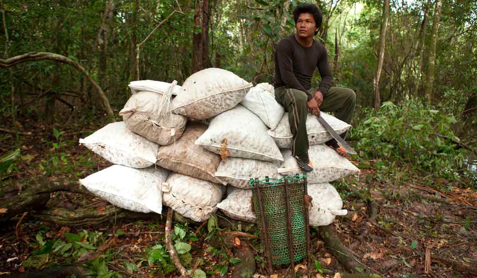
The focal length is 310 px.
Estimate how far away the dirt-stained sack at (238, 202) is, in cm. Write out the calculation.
Endpoints: (216, 205), (252, 205)
Real span: about 27.9 cm
Span in the image = 252 - 216 = 36 px
Depth = focal length * real span / span in the image = 310 * 27.9 / 36 = 240.2 cm
